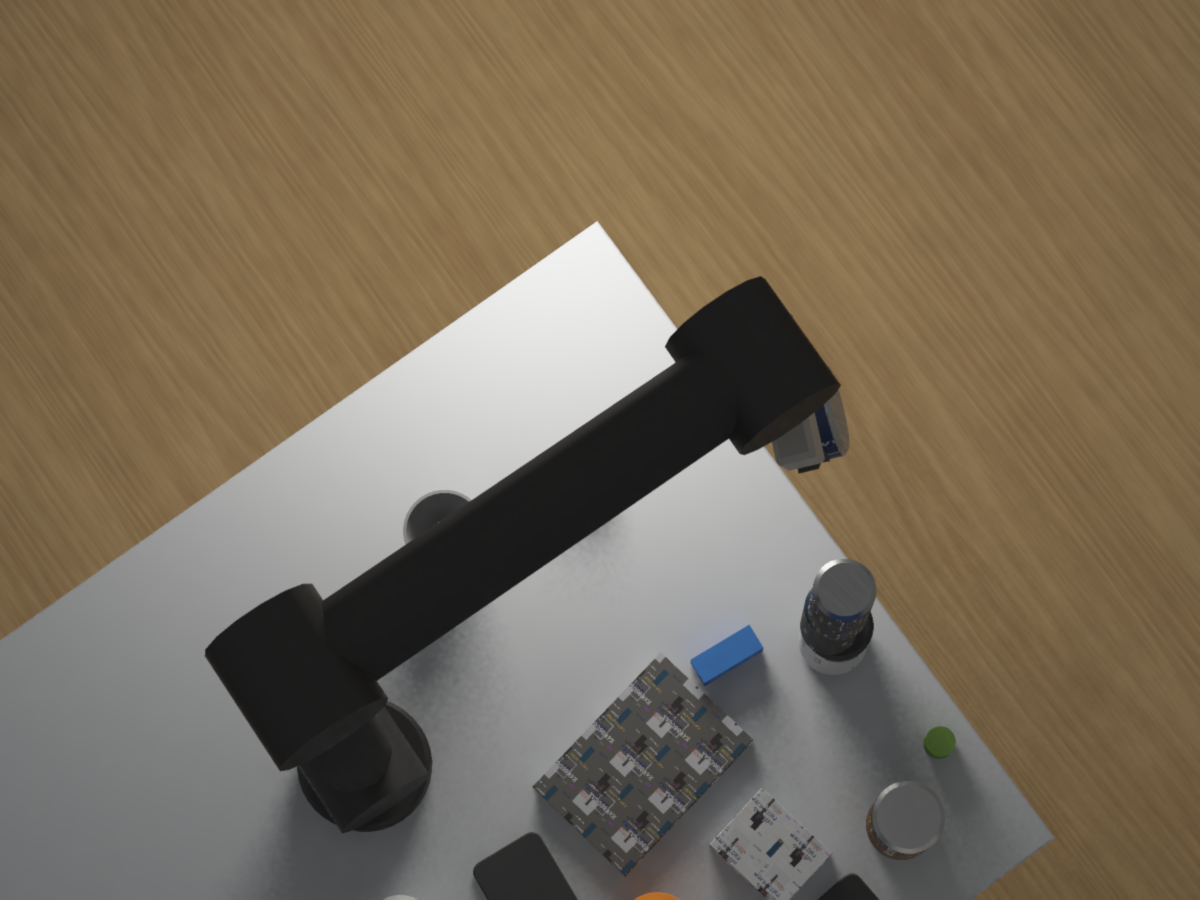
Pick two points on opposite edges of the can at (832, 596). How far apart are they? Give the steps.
Physical size: about 5.1 cm
Opposite edges: (812, 589), (870, 609)
Size in the image = sqrt((870 - 812)^2 + (609 - 589)^2) = 61 px
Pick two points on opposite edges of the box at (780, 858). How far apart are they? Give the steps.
Physical size: about 8.9 cm
Opposite edges: (735, 816), (805, 882)
Size in the image = sqrt((805 - 735)^2 + (882 - 816)^2) = 96 px
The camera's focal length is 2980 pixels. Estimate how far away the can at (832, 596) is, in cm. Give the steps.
Distance from the camera = focal length * physical size / size in the image = 2980 * 5.1 / 61 = 249.1 cm
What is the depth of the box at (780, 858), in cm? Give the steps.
Distance from the camera = focal length * physical size / size in the image = 2980 * 8.9 / 96 = 276.3 cm
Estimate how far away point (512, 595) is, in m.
2.883
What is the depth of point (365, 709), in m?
2.204
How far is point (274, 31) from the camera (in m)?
3.817
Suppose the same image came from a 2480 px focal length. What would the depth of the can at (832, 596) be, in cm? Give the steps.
Distance from the camera = focal length * physical size / size in the image = 2480 * 5.1 / 61 = 207.3 cm
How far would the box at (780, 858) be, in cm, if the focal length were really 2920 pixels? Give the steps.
Distance from the camera = focal length * physical size / size in the image = 2920 * 8.9 / 96 = 270.7 cm
